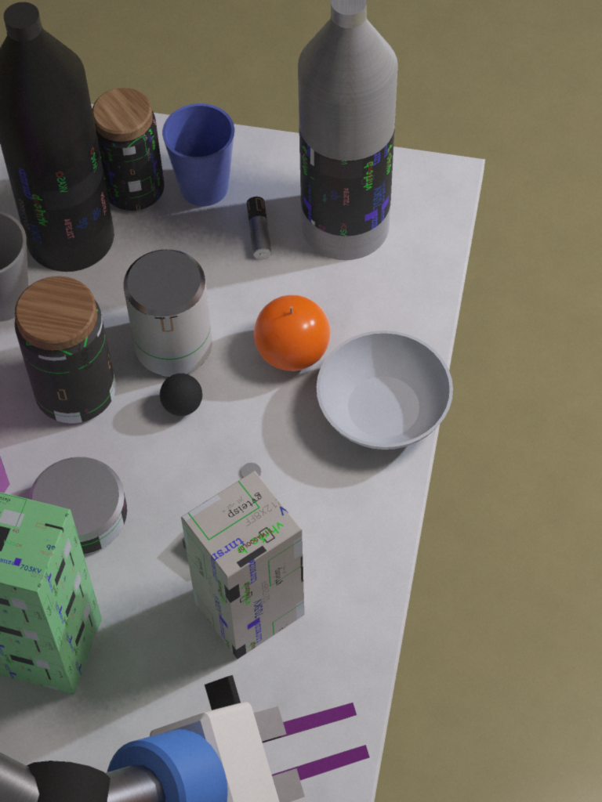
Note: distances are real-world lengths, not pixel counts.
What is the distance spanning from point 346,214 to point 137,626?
436 millimetres

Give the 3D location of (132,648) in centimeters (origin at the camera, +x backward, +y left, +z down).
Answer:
(-145.4, 14.5, 21.3)

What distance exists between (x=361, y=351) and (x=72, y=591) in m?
0.386

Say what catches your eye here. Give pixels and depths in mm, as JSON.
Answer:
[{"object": "can", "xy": [168, 312], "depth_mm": 1500}, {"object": "jar", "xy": [65, 349], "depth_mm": 1463}]

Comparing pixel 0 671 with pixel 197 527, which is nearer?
pixel 197 527

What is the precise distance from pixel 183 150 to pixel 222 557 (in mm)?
531

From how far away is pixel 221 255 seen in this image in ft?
5.460

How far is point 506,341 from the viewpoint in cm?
232.4

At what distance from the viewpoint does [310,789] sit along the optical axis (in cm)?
138.8

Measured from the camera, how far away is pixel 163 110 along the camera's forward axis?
254.3 cm

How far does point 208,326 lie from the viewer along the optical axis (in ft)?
5.141

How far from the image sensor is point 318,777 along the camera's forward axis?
4.570 ft

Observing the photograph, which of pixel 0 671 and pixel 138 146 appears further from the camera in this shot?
pixel 138 146

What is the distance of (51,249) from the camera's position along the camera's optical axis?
1.627 metres

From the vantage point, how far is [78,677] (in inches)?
56.46

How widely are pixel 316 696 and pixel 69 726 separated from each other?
209 millimetres

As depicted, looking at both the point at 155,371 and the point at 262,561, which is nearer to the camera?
the point at 262,561

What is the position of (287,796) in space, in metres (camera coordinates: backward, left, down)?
(-1.126, 0.009, 0.264)
